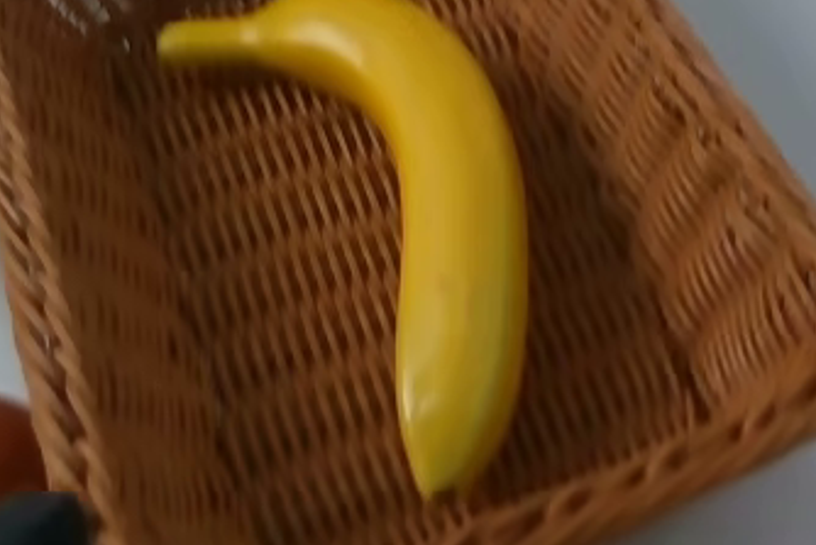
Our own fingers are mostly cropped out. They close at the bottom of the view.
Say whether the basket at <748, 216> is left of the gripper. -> nope
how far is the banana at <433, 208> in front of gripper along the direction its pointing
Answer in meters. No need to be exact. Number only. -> 0.28
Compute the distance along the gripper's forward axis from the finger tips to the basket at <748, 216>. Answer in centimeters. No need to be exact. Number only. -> 27
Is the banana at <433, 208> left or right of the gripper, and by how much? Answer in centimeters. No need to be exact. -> 6 to the left
